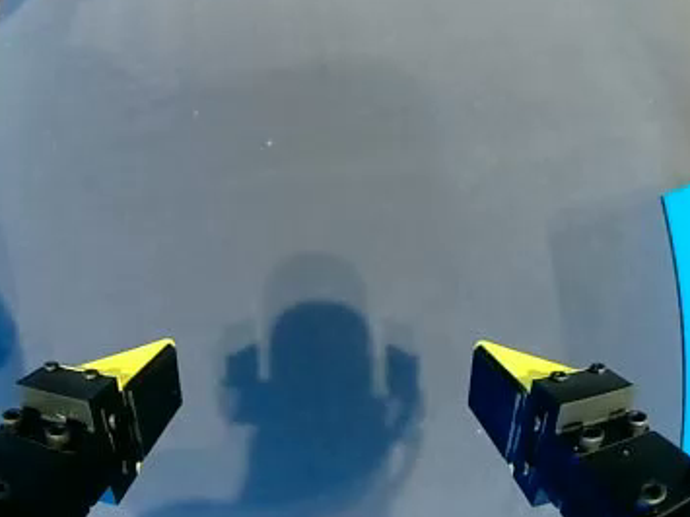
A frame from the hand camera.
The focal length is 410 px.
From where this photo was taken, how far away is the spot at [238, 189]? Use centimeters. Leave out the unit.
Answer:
27.5
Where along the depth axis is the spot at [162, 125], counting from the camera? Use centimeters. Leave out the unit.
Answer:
27.5
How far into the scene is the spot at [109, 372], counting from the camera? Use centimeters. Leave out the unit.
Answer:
8.5
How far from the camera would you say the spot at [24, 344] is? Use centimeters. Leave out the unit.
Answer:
25.3
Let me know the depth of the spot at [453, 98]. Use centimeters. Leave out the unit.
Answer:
29.0
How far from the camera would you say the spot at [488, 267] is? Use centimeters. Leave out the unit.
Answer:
28.1
